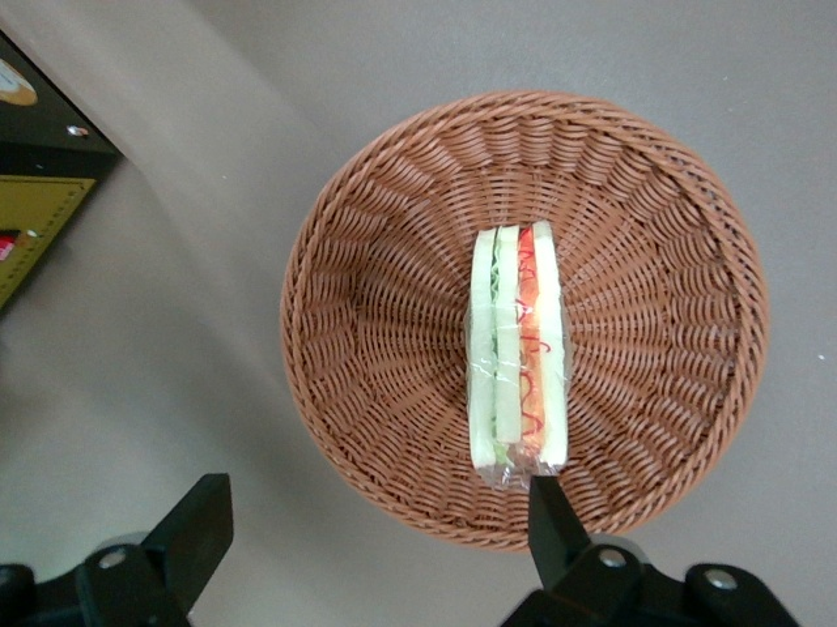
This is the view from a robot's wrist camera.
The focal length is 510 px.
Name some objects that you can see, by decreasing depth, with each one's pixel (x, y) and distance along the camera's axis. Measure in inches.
1. brown wicker basket: [665, 294], 13.2 in
2. black and yellow box: [52, 157], 12.4 in
3. wrapped sandwich: [518, 369], 10.4 in

